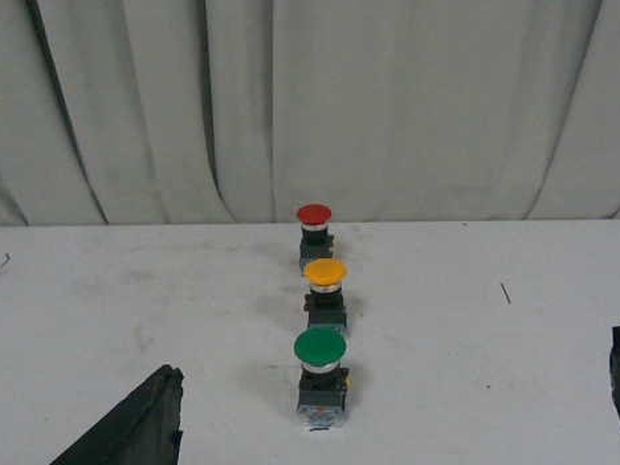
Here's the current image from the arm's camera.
The distance between the lens and the spot at (72, 86) is 598mm.
The camera depth at the spot at (52, 290) is 588mm.
Comparing how far the spot at (396, 7) and the spot at (338, 437) are from the camera, the farther is the spot at (396, 7).
Of the spot at (272, 353) and the spot at (371, 70), nearest the camera position is the spot at (272, 353).
The direct distance between the spot at (272, 353) and the spot at (338, 437) works out to 114mm.
